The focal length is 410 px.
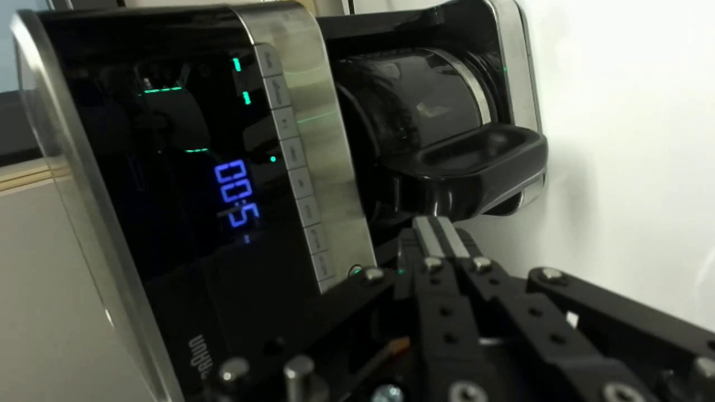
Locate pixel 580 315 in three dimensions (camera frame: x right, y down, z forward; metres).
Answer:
(0.060, 0.031, 0.111)

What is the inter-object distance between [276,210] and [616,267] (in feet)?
1.021

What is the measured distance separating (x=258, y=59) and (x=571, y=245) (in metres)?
0.328

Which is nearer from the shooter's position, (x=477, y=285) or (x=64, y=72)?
(x=477, y=285)

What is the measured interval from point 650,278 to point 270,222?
1.054ft

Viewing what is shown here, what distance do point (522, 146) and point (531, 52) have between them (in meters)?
0.123

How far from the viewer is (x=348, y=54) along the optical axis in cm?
34.0

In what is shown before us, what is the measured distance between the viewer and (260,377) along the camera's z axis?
0.269 ft

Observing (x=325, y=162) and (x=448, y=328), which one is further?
(x=325, y=162)

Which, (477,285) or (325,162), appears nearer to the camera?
(477,285)

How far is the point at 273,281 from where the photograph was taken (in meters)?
0.212

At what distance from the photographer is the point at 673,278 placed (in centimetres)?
32.8

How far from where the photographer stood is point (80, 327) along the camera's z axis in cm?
55.5

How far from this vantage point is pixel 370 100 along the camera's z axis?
0.928ft

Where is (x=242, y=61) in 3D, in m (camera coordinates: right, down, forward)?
(-0.057, -0.069, 0.201)

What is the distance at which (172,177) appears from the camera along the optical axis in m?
0.182

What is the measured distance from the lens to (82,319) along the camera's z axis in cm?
55.6

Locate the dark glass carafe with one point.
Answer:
(435,101)
